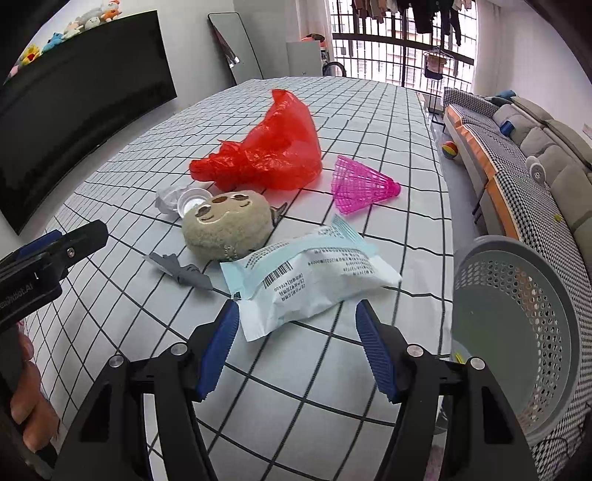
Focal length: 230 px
How far away does the point at (155,238) sit from the point where this was shot?
(1) 10.3 centimetres
(2) 22.1 centimetres
2
Depth estimate for the point at (164,97), please.
(1) 113.4 centimetres
(2) 62.1 centimetres
(3) 34.1 centimetres
1
Find the depth of the point at (407,96).
(1) 101.6 centimetres
(2) 54.2 centimetres
2
what depth is the point at (357,149) at
(1) 18.4 centimetres
(2) 11.4 centimetres
(3) 29.6 centimetres
3
In the actual world, the point at (155,238) is how far from the point at (357,149)?
(1) 57.3 centimetres
(2) 28.8 centimetres
2
8.5 centimetres — is the point at (389,248) closer than that to the camera?
(1) Yes
(2) No
2
Work out how far the point at (164,97) is from the point at (407,96).
(1) 217.6 centimetres
(2) 155.1 centimetres
2
What's the distance from my viewpoint to the point at (135,179)?
(1) 33.3 centimetres
(2) 160.4 centimetres
(3) 73.1 centimetres
1
